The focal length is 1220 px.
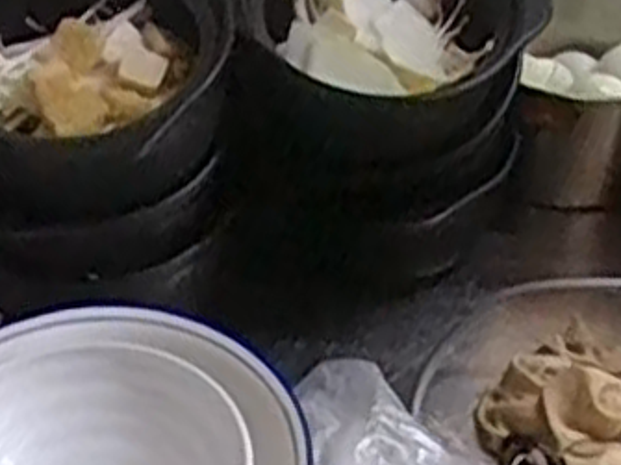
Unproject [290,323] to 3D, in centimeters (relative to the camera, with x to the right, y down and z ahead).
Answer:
(-1.3, 5.8, 77.7)

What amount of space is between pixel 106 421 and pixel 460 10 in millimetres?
322

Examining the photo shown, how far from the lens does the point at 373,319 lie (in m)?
0.784

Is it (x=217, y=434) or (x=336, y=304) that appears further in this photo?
(x=336, y=304)

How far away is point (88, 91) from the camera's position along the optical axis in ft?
2.171

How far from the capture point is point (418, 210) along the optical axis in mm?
765

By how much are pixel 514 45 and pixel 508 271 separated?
0.216m

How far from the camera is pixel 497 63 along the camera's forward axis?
682 millimetres

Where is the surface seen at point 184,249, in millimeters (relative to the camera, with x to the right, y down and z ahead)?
(-76, 10, 731)

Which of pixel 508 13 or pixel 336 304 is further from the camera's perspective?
pixel 336 304

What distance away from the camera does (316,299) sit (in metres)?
0.772

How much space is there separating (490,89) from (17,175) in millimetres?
272

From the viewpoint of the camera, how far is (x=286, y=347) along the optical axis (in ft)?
2.574

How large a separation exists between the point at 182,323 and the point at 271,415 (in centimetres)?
7.7

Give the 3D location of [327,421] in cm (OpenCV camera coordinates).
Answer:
(0.9, 9.9, 63.5)

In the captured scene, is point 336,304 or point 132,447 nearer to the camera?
point 132,447

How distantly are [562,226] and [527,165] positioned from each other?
5.5 centimetres

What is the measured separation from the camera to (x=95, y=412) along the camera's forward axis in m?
0.659

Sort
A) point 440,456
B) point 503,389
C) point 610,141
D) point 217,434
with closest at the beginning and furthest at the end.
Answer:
point 440,456, point 217,434, point 503,389, point 610,141

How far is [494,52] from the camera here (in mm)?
691

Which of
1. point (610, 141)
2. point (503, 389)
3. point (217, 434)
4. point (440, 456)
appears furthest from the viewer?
point (610, 141)

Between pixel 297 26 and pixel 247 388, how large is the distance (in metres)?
0.221

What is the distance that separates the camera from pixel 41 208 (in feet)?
2.174
